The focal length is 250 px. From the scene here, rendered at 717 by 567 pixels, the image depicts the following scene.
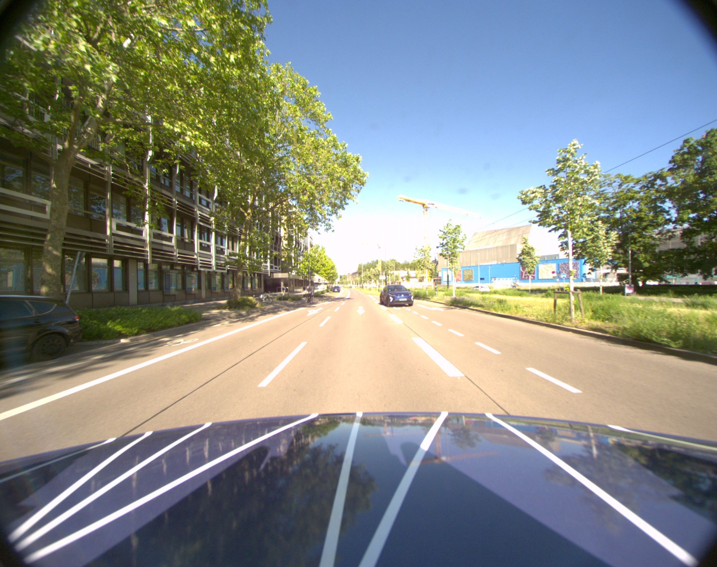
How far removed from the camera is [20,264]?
36.6 feet

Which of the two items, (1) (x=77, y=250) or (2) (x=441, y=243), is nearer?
(1) (x=77, y=250)

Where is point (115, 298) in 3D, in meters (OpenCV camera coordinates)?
(-14.88, 0.74, 15.34)

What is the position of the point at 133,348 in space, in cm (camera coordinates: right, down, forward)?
(-703, 191, 782)

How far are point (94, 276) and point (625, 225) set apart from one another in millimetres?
51296

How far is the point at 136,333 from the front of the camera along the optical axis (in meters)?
8.68

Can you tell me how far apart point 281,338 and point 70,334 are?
5.12m

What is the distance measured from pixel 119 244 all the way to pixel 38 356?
13.1 meters

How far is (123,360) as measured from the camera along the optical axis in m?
6.41

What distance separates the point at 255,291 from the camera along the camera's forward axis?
35998 mm

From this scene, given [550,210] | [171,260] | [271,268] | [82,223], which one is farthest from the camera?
[271,268]

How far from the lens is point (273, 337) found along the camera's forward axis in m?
8.60

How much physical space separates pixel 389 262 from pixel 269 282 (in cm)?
2412

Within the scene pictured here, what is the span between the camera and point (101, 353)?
281 inches

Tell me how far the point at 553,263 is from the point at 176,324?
89.0 meters

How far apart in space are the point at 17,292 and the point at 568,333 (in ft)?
70.2

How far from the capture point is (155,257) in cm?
1821

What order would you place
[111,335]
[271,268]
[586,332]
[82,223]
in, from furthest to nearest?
[271,268] > [82,223] > [111,335] > [586,332]

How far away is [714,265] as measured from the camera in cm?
2490

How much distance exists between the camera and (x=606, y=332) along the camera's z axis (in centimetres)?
721

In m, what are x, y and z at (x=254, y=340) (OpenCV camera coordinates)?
(-3.45, 1.77, 8.21)

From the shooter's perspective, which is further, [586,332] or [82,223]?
[82,223]

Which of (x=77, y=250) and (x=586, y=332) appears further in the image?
(x=77, y=250)
